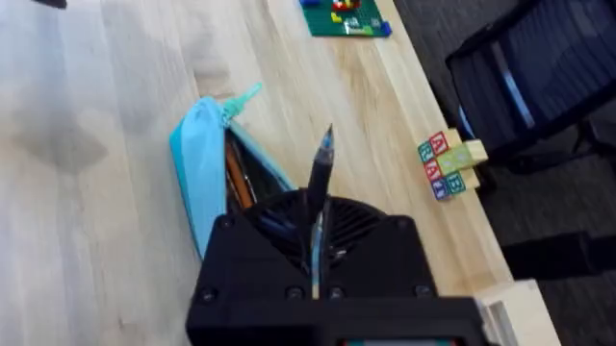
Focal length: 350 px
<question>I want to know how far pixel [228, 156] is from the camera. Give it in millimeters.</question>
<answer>around 374 millimeters</answer>
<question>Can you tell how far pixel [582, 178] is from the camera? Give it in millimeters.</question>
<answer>around 2391 millimeters</answer>
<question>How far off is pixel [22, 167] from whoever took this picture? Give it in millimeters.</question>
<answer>around 340 millimeters</answer>
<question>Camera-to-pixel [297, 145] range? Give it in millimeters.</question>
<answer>around 476 millimeters</answer>
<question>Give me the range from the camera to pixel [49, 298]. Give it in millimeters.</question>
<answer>around 313 millimeters</answer>
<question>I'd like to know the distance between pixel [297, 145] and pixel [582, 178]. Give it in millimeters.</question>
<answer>around 2669 millimeters</answer>
